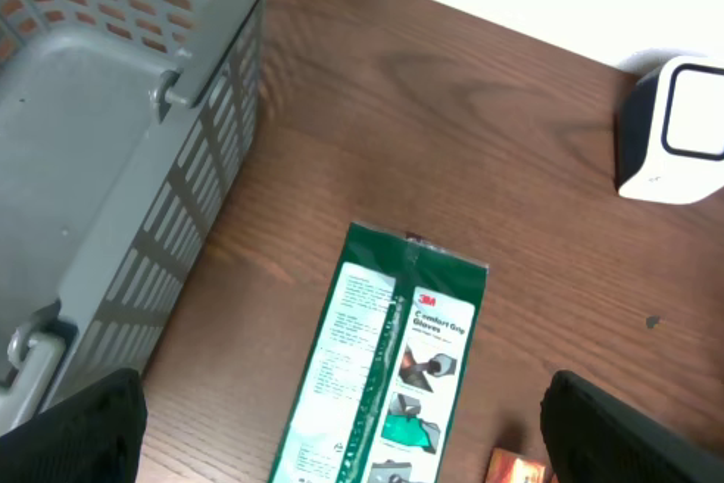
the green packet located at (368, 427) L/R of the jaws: right
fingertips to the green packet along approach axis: 8.6 inches
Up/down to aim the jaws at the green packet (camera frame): down
